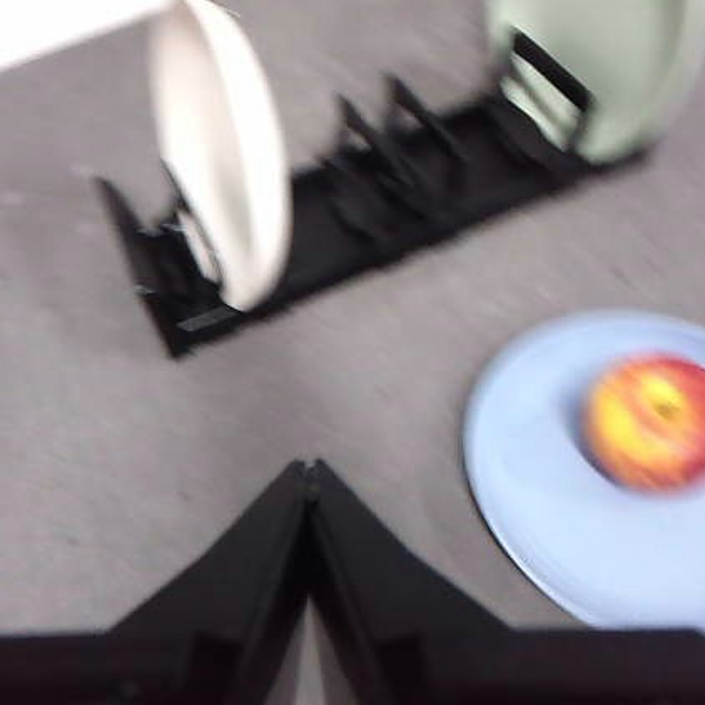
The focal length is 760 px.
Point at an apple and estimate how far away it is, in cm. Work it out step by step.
Position in the image: (659, 418)
Edges: (659, 355), (659, 490)
Size in the image = 490 - 355 = 135 px
Actual size ≈ 7.5 cm
Distance from the camera = focal length * actual size / size in the image = 760 * 7.5 / 135 = 42.2 cm
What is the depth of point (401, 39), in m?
0.722
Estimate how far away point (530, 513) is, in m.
0.439
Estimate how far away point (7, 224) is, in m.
0.649
